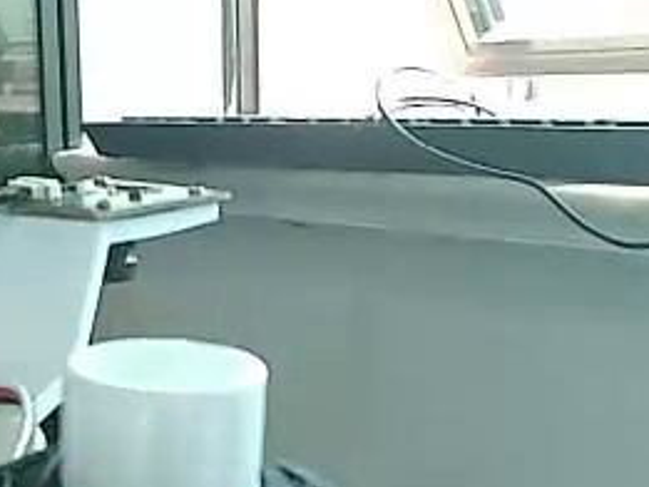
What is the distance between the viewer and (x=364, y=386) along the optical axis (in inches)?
24.71

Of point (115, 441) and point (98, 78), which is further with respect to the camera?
point (98, 78)

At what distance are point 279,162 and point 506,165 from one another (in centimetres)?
14.1

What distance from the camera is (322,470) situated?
0.660 m

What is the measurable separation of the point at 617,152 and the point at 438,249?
0.408ft

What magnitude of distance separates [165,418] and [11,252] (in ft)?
0.368

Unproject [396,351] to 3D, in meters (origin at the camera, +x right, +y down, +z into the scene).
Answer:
(0.039, 0.058, 0.608)

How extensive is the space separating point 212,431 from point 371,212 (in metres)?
0.460

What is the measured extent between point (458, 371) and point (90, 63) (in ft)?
1.253

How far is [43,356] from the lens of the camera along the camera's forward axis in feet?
0.650

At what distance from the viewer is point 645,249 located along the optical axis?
470 mm

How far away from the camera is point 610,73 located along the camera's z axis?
3.039 feet

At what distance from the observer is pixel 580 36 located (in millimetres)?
940

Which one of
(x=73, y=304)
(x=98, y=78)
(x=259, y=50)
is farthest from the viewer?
(x=259, y=50)

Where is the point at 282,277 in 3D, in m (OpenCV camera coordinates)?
(-0.025, 0.020, 0.660)

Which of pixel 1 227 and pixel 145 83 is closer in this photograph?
pixel 1 227

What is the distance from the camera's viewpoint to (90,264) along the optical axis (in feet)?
0.660

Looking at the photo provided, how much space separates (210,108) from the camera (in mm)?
884

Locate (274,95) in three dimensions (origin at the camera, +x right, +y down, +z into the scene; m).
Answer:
(-0.041, -0.121, 0.916)

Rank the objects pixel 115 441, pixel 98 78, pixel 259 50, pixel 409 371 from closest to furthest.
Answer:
pixel 115 441, pixel 409 371, pixel 98 78, pixel 259 50

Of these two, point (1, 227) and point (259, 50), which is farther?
point (259, 50)

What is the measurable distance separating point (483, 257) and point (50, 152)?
36.3cm

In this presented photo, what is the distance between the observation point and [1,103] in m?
0.784
